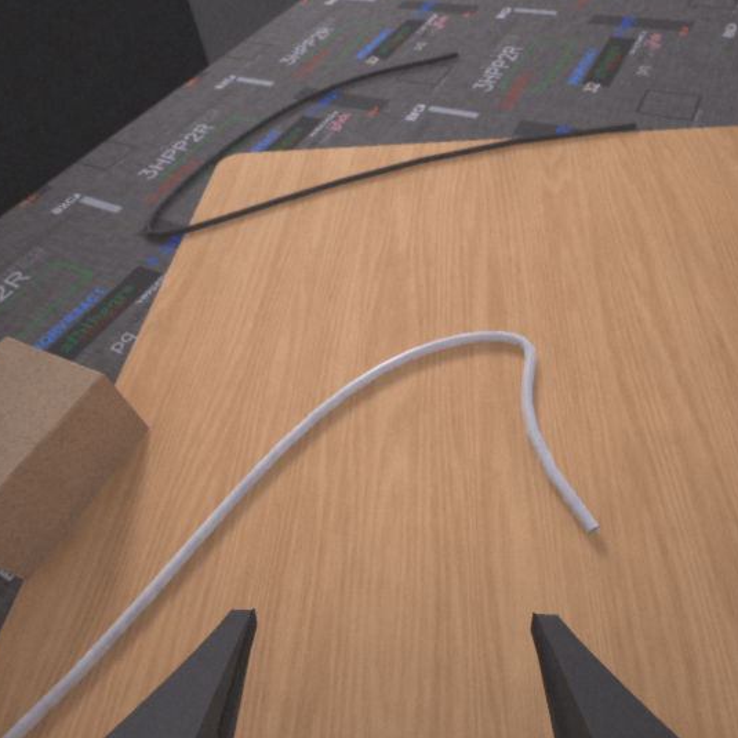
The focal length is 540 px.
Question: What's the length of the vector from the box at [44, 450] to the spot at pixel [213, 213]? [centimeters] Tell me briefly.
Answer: Around 17.8 centimeters, point to point.

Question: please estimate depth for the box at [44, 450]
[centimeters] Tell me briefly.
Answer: About 17.8 centimeters.

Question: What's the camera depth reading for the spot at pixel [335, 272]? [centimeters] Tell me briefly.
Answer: The spot at pixel [335, 272] sits about 26.8 centimeters away.

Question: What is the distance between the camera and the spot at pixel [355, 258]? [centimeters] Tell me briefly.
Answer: 27.2 centimeters.

